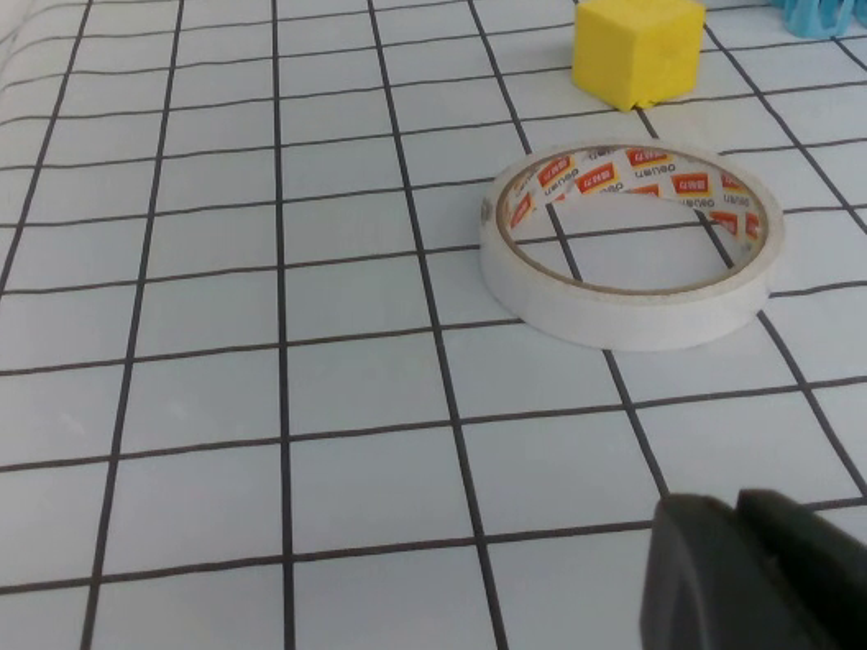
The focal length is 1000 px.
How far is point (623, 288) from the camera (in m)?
0.325
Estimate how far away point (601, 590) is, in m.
0.240
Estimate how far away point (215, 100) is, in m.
0.449
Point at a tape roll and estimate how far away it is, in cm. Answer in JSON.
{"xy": [588, 314], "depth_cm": 29.9}
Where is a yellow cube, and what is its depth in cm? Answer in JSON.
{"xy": [639, 32], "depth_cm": 38.6}
